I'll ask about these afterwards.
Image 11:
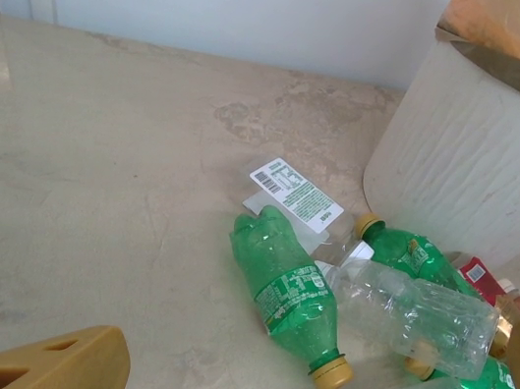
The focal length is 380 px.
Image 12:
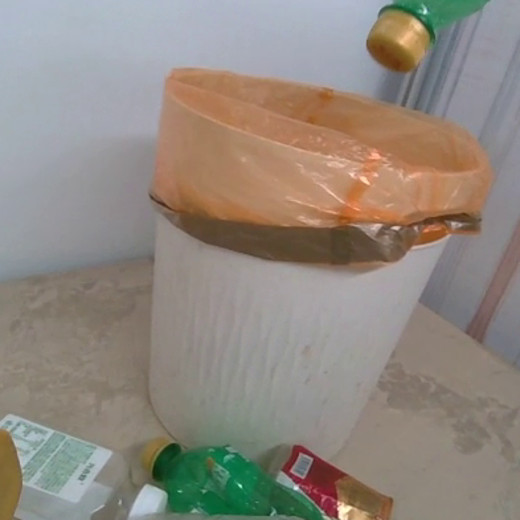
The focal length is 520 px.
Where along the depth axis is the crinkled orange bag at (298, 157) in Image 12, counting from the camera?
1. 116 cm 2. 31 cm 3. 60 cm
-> 2.
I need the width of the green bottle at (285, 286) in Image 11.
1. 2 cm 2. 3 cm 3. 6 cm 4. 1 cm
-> 3.
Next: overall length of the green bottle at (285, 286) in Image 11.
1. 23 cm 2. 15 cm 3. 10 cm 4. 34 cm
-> 2.
